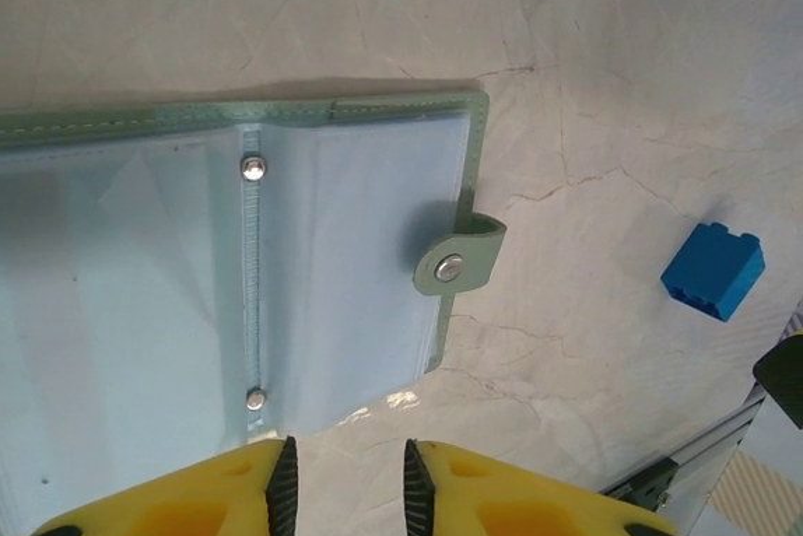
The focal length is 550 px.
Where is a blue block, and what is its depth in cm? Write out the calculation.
Location: (714, 272)
Endpoints: (689, 306), (739, 233)
Size in the image = √((739 - 689)² + (306 - 233)²) = 88 px
Actual size ≈ 4.7 cm
Depth = focal length × actual size / size in the image = 550 × 4.7 / 88 = 29.4 cm
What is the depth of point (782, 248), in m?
0.412
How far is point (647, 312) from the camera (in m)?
0.316
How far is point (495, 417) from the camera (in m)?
0.265
